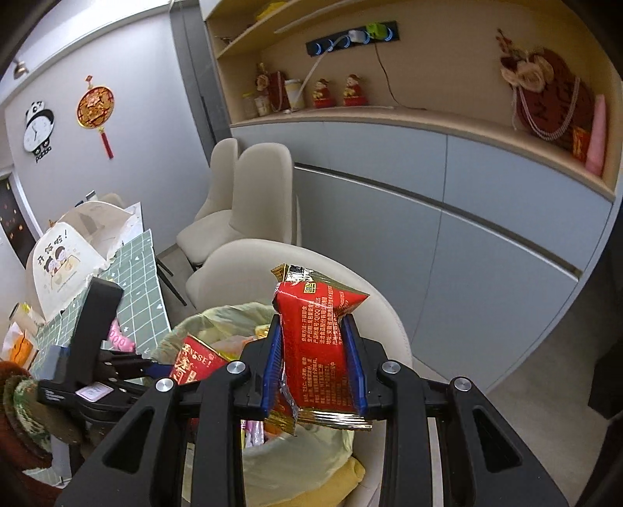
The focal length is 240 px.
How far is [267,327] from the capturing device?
0.311 metres

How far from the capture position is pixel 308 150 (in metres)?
0.833

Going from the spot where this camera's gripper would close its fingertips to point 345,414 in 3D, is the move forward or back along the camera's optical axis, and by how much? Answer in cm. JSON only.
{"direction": "back", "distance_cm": 3.7}

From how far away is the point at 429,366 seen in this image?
0.919m

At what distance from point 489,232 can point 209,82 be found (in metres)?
1.696

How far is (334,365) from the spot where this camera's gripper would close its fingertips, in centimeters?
3.4

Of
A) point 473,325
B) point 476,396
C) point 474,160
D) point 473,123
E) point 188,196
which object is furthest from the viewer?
point 188,196

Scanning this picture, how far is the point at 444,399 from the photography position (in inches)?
2.44

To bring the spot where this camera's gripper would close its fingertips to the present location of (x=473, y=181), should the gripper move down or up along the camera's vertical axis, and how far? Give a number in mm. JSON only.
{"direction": "up", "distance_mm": 217}

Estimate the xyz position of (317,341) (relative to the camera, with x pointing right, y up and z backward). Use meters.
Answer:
(0.002, -0.034, -0.101)

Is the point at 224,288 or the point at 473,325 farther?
the point at 473,325

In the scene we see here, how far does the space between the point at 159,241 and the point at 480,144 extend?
8.115 feet

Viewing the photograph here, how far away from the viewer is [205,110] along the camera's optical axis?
1384mm

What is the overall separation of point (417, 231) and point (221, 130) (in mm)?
1440

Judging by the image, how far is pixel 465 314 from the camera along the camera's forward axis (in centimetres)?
63.2

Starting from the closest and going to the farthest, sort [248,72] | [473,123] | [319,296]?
[319,296] → [473,123] → [248,72]

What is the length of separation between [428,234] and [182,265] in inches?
75.61

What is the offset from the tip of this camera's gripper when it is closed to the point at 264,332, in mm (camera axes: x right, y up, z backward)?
(-65, -57, -177)

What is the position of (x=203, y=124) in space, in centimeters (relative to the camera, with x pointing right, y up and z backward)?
(-88.0, 111.4, -156.6)

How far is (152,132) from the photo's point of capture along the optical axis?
4.997 feet

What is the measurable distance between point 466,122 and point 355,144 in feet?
1.102

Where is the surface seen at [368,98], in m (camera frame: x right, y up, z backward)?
(0.225, 0.651, -0.774)

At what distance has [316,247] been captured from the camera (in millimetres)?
1150

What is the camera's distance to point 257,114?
1.158m

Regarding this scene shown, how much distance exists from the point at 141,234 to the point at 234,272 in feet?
2.137

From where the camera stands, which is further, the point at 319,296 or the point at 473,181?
the point at 473,181

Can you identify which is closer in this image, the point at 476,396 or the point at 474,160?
the point at 476,396
